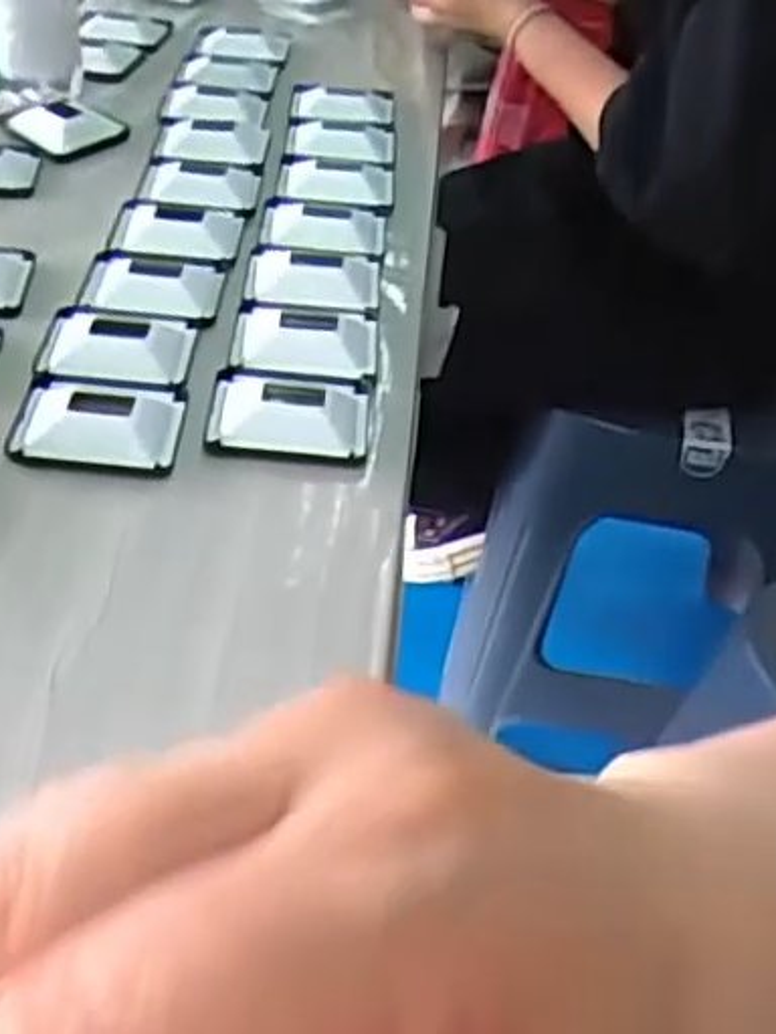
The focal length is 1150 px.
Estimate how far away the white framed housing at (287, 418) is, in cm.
57.0
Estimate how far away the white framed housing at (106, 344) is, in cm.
59.8
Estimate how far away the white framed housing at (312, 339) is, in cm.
61.6
